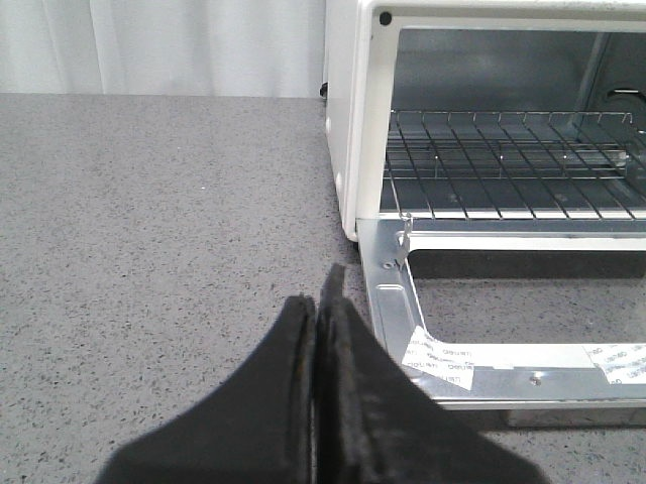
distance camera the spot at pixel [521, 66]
53.7 centimeters.

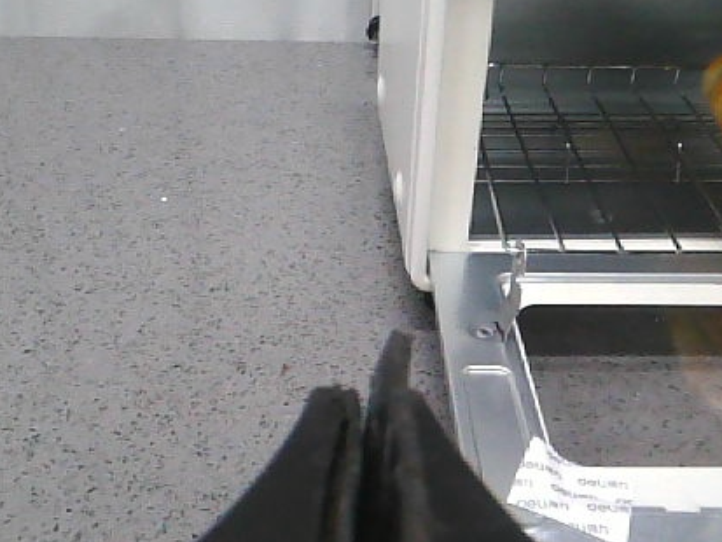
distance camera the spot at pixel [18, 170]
52.7 centimeters.

